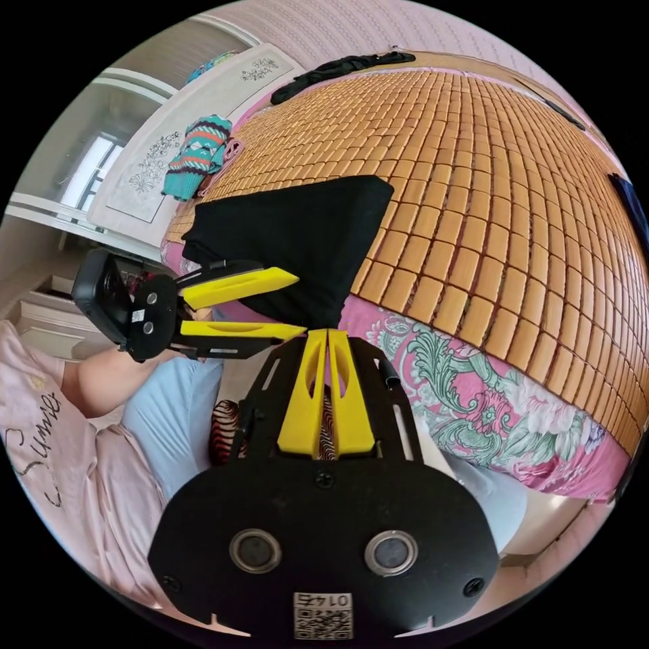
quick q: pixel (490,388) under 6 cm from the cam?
No.

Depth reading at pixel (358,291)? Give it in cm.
19.7 cm.

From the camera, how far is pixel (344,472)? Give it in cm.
4.6 cm.

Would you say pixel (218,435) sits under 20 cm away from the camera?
No.

